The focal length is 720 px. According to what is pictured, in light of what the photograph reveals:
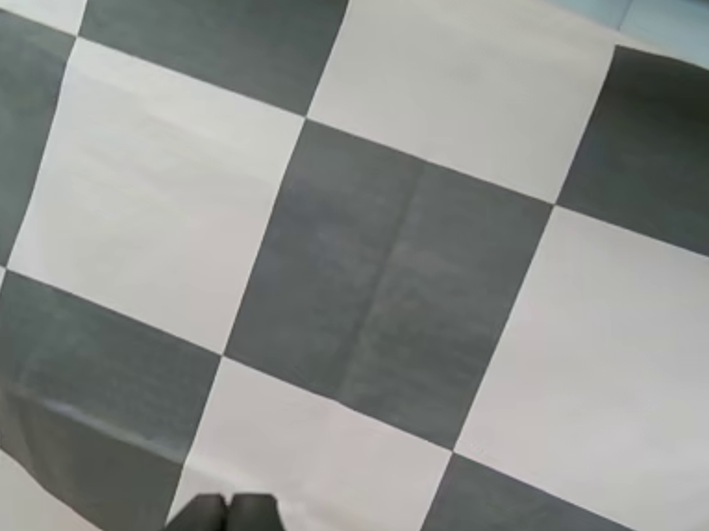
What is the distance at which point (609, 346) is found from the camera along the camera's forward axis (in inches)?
15.81

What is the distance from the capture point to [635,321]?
1.308 ft

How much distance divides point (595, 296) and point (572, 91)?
0.111m

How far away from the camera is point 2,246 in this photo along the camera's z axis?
18.06 inches

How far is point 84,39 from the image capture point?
436mm

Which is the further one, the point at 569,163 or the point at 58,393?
the point at 58,393

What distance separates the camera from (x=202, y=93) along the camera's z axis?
42.9cm

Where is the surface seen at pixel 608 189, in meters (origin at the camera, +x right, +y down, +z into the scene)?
(0.136, -0.040, 0.398)

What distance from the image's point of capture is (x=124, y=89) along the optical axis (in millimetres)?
435

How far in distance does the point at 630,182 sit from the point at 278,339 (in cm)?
21.6

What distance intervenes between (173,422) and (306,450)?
0.294 ft

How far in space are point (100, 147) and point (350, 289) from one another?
178mm

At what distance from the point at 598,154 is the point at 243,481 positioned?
28.5 cm

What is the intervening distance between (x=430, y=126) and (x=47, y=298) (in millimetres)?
266

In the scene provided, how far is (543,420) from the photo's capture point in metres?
0.408

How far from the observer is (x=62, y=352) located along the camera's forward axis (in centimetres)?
46.0

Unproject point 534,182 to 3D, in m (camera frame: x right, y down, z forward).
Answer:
(0.098, -0.045, 0.405)

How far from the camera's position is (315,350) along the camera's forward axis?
42.9cm

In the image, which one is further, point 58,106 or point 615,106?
point 58,106

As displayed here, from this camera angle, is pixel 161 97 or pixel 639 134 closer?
pixel 639 134

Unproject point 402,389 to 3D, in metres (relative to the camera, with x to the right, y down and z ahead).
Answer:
(0.028, 0.074, 0.421)
